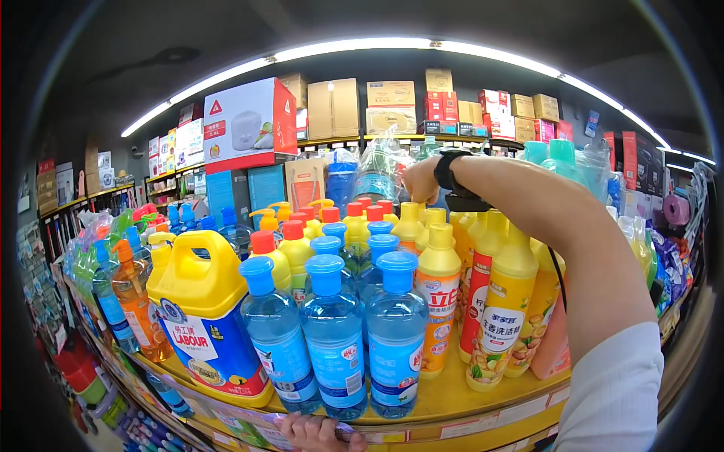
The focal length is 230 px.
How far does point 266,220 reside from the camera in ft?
1.30

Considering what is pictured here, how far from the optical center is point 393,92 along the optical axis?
6.313 feet

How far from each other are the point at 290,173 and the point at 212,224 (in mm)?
334

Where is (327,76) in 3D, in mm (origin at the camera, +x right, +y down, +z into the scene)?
(-387, -1472, 1774)

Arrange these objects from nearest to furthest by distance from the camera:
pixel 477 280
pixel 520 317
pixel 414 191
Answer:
pixel 520 317 → pixel 477 280 → pixel 414 191

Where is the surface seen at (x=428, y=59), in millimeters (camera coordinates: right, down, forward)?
(557, -1654, 1681)

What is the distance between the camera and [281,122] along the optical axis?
634 millimetres

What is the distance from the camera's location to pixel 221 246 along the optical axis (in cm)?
21.2

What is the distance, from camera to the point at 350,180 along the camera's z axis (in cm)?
65.4

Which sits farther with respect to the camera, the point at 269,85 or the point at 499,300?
the point at 269,85

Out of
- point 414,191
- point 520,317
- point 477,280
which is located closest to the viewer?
point 520,317

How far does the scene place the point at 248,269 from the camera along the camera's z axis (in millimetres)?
193

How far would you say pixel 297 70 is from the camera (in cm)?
167.6

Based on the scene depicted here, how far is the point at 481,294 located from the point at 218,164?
770mm

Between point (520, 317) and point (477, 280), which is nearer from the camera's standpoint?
point (520, 317)

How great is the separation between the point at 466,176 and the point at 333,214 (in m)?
0.22

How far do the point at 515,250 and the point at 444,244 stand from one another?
83 millimetres

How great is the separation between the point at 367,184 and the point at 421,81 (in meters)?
2.04

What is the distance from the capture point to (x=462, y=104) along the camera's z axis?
2109 mm

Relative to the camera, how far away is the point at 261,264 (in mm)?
201

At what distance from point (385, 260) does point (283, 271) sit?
0.432 ft

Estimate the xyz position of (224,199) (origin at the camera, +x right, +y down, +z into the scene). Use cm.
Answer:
(-42.5, -10.1, 58.0)

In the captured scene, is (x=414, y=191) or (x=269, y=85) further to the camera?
(x=269, y=85)
